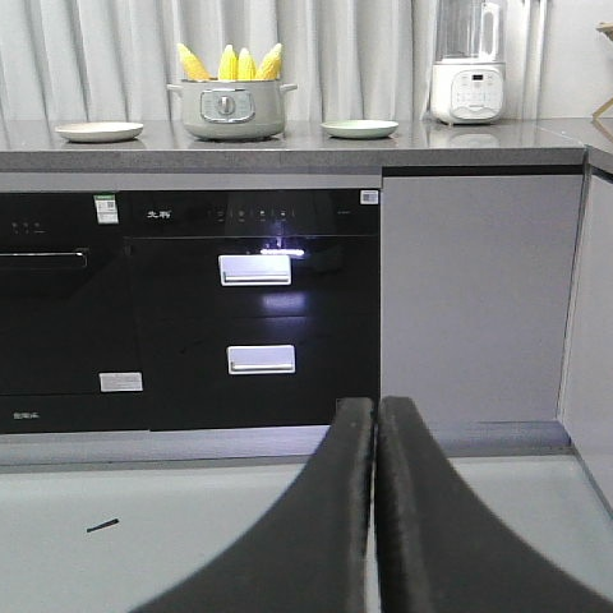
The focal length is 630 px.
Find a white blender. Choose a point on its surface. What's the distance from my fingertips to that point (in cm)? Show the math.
Where the fingertips would meet: at (378, 444), depth ≈ 12.0 cm
White blender: at (470, 67), depth ≈ 175.4 cm
Forward = object depth - fingertip depth = 175.4 - 12.0 = 163.4 cm
Right of the fingertips ≈ 25.3 cm
Down from the fingertips ≈ -63.5 cm
Total distance = sqrt(forward^2 + right^2 + down^2) = sqrt(163.4^2 + 25.3^2 + (-63.5)^2) = 177.1 cm
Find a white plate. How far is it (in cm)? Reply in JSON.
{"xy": [98, 130], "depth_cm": 154.9}
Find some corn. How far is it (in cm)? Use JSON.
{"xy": [194, 69], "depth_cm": 151.0}
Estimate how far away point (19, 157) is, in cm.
137.6
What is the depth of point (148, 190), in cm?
142.0
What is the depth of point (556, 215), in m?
1.475
